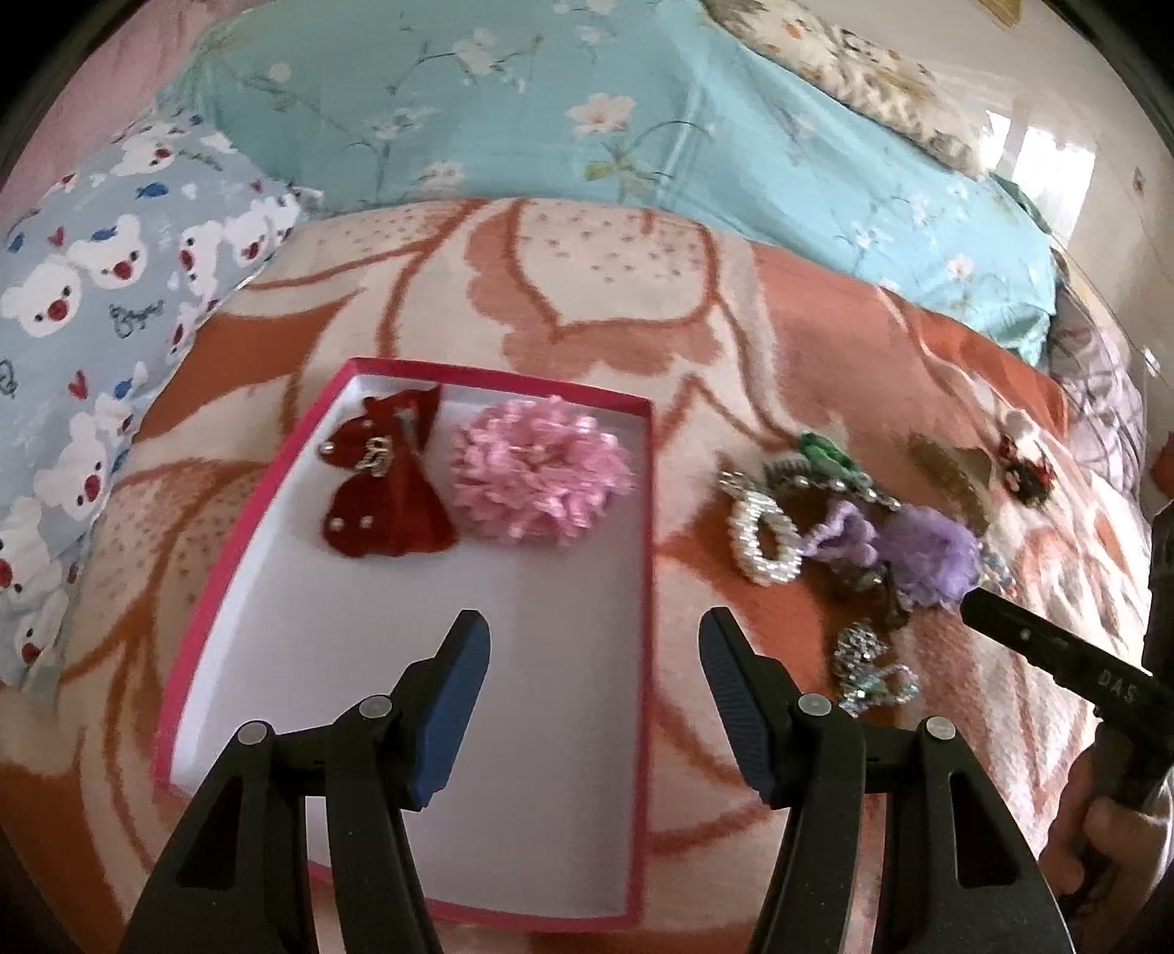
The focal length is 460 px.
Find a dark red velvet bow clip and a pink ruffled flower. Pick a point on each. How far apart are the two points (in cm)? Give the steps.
Dark red velvet bow clip: at (389, 508), depth: about 21.5 cm
Pink ruffled flower: at (536, 468), depth: about 23.0 cm
Difference across the image: about 7.7 cm
Depth difference = 23.0 - 21.5 = 1.5 cm
Straight-line distance = sqrt(difference across the image^2 + depth difference^2) = sqrt(7.7^2 + 1.5^2) = 7.8 cm
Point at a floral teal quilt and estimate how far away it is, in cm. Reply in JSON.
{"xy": [674, 147], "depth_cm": 36.1}
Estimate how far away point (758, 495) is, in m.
0.28
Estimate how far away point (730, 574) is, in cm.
25.4
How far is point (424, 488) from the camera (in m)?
0.22
